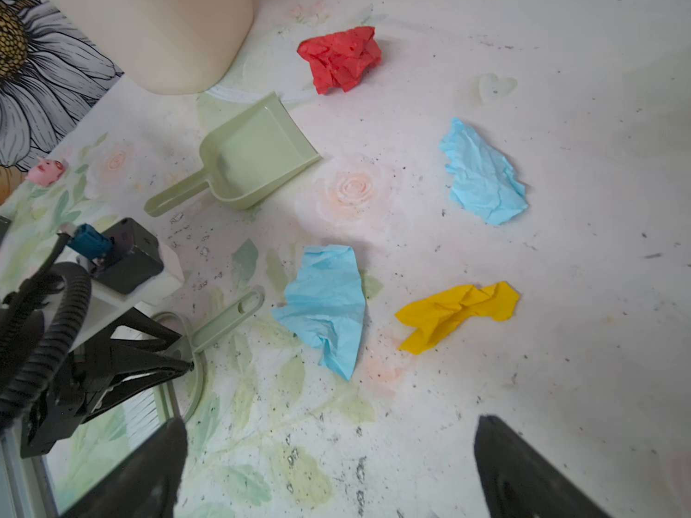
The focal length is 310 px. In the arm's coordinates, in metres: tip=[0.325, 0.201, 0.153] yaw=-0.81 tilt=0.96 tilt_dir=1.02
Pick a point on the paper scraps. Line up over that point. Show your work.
Paper scraps: pixel (325, 300)
Going straight down, the gripper lands at: (398, 422)
Offset right in the picture ≈ -0.049 m
Offset up in the picture ≈ 0.084 m
Picture right, in the arm's axes = (cos(yaw), sin(yaw)) = (cos(-0.81), sin(-0.81)) = (0.689, -0.724)
Picture up, in the arm's axes = (-sin(yaw), cos(yaw)) = (0.724, 0.689)
Move = offset right × picture right + offset up × picture up = -0.049 × (0.689, -0.724) + 0.084 × (0.724, 0.689) = (0.027, 0.093) m
Goal = tip + move = (0.325, 0.201) + (0.027, 0.093) = (0.352, 0.294) m
Length of the move = √(0.027² + 0.093²) = 0.097 m
Lined up already (within 0.02 m)? 0.097 ≥ 0.02, so no
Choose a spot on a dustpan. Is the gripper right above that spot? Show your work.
Dustpan: pixel (254, 155)
Going straight down, the gripper lands at: (398, 422)
Offset right in the picture ≈ -0.140 m
Offset up in the picture ≈ 0.260 m
Picture right, in the arm's axes = (cos(yaw), sin(yaw)) = (cos(-0.81), sin(-0.81)) = (0.689, -0.724)
Picture up, in the arm's axes = (-sin(yaw), cos(yaw)) = (0.724, 0.689)
Move = offset right × picture right + offset up × picture up = -0.140 × (0.689, -0.724) + 0.260 × (0.724, 0.689) = (0.092, 0.280) m
Goal = tip + move = (0.325, 0.201) + (0.092, 0.280) = (0.417, 0.481) m
Length of the move = √(0.092² + 0.280²) = 0.295 m
Lined up (within 0.02 m)? 0.295 ≥ 0.02, so no
